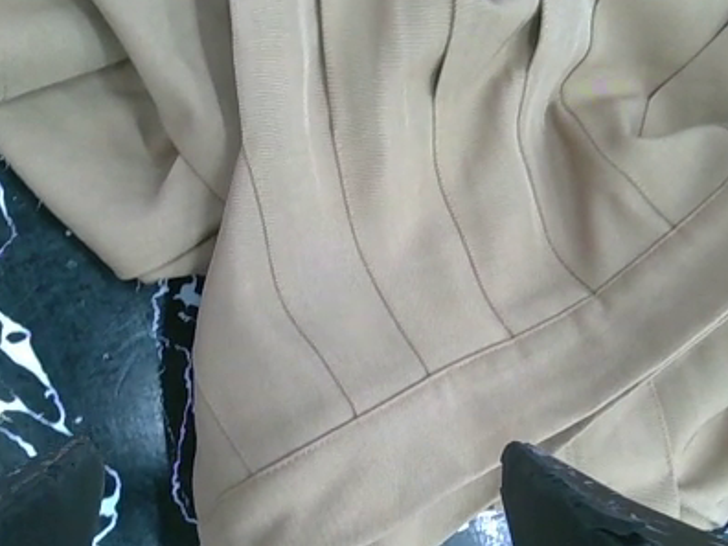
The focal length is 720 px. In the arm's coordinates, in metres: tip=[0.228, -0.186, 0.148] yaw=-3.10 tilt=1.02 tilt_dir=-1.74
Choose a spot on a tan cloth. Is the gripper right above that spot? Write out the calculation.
Tan cloth: at (523, 173)
Where the gripper would land: (210, 452)
Error right in the picture ≈ 0.119 m
Error up in the picture ≈ 0.111 m
Picture right, in the arm's axes = (cos(yaw), sin(yaw)) = (cos(-3.10), sin(-3.10)) = (-0.999, -0.042)
Picture up, in the arm's axes = (-sin(yaw), cos(yaw)) = (0.042, -0.999)
Move = error right * picture right + error up * picture up = 0.119 * (-0.999, -0.042) + 0.111 * (0.042, -0.999) = (-0.114, -0.116) m
Target = tip + move = (0.228, -0.186) + (-0.114, -0.116) = (0.114, -0.302) m
Length of the move = sqrt((-0.114)^2 + (-0.116)^2) = 0.163 m
Lined up (within 0.02 m)? 0.163 >= 0.02, so no
